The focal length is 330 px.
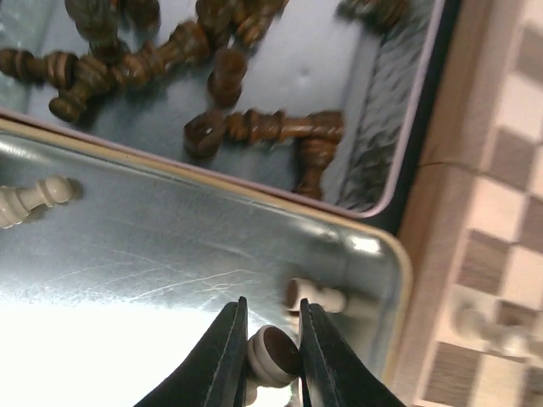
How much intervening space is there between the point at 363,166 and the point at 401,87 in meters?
0.04

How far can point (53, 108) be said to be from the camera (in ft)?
0.42

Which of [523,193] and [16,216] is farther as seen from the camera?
[523,193]

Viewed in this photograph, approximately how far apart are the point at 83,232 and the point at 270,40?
128 millimetres

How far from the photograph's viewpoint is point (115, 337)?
0.15 m

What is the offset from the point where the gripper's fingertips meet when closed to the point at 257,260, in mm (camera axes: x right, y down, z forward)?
(-8, -6, 70)

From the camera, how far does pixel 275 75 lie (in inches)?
6.60

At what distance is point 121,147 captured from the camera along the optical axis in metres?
0.10

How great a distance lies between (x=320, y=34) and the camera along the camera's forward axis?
0.567 feet

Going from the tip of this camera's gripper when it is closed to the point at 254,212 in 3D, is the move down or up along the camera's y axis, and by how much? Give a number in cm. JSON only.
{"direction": "up", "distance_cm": 3.0}

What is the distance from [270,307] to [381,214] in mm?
79

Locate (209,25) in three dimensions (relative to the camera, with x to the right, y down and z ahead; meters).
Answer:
(-0.026, -0.076, 0.139)

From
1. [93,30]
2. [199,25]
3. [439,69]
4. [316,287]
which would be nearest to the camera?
[93,30]

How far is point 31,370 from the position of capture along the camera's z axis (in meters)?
0.14

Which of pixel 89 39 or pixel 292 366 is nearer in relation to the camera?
pixel 292 366

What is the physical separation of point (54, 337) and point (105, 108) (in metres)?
0.10

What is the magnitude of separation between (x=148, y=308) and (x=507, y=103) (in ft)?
0.69

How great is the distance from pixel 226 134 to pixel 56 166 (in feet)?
0.24

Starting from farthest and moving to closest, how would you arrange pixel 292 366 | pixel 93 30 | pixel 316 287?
pixel 316 287
pixel 93 30
pixel 292 366

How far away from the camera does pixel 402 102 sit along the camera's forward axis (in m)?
0.14

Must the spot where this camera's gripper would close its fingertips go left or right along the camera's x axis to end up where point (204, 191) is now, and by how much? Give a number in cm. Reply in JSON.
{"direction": "left", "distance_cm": 3.3}

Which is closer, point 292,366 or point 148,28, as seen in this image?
point 292,366

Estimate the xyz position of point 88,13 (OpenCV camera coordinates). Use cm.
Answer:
(-6.1, -6.3, 10.9)

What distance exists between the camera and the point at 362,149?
16.4cm

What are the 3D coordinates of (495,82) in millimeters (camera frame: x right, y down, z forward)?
(117, -64, 173)

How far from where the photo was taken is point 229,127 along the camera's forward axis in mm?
150

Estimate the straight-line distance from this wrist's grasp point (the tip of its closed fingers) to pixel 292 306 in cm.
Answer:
6.3
